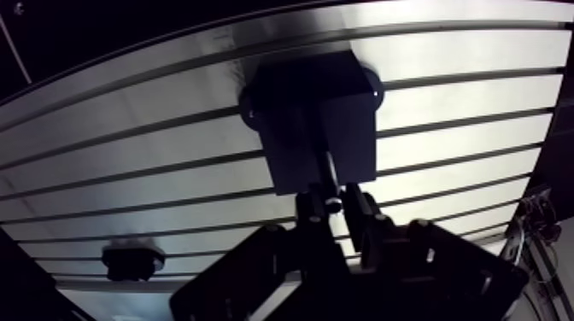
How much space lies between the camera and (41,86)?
0.815ft

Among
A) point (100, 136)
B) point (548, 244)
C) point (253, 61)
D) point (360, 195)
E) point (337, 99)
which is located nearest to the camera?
point (360, 195)

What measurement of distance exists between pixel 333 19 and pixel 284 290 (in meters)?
0.372

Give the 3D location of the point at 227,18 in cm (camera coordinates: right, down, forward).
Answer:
(-3.5, -10.8, 22.5)

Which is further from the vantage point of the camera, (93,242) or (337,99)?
(93,242)

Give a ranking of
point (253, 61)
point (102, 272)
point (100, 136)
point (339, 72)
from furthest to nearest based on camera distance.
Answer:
point (102, 272) > point (100, 136) > point (253, 61) > point (339, 72)

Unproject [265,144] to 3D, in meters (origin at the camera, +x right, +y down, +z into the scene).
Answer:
(-0.006, -0.012, 0.210)

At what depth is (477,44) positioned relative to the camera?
8.87 inches

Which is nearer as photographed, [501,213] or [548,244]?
[501,213]

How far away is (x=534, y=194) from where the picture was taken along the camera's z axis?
1.658 meters

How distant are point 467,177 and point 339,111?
0.230 m

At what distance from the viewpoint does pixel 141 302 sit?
50.1 cm

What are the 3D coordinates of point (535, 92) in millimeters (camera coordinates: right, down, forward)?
(267, -73, 251)

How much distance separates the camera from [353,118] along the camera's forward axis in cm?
19.7

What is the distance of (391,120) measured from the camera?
0.280m

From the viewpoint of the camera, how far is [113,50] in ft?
0.776

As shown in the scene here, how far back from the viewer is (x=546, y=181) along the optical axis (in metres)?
1.633

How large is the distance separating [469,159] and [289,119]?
235 mm

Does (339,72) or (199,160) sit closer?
(339,72)

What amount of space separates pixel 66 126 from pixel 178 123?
0.399 ft

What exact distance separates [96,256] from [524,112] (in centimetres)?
59.7

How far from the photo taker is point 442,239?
117mm

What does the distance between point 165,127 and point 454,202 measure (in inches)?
13.28
